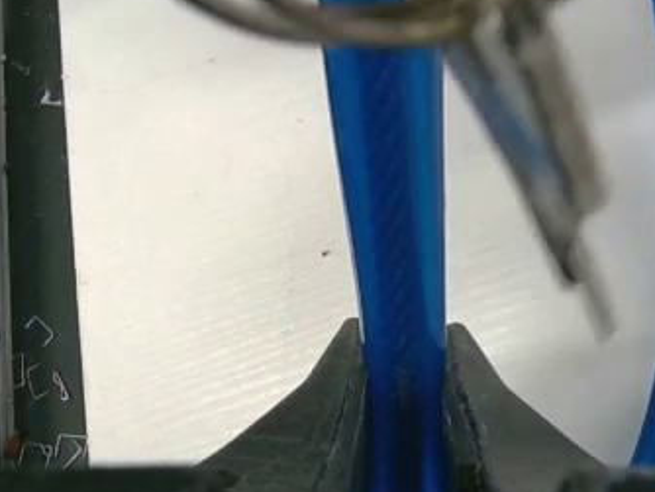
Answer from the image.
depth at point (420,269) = 105 mm
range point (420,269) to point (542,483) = 39 mm
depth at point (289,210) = 270 mm
